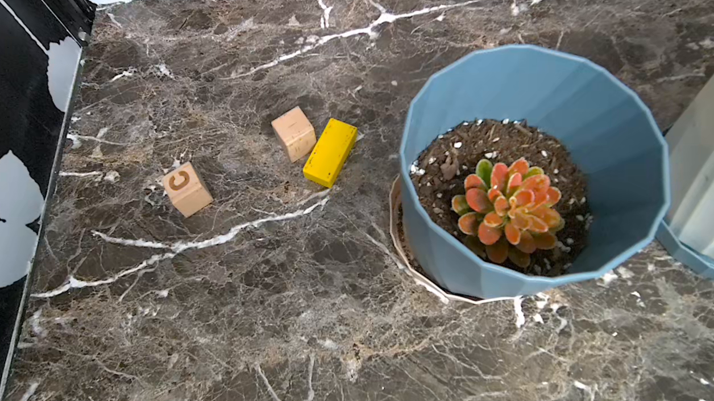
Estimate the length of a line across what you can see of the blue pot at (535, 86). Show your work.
Real size ~ 13.7 cm
Edge pixels: (400, 184), (668, 152)
Size in pixels = sqrt((668 - 400)**2 + (184 - 152)**2) = 270 px
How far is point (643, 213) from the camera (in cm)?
19.8
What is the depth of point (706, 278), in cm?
28.9
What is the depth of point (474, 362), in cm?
28.6
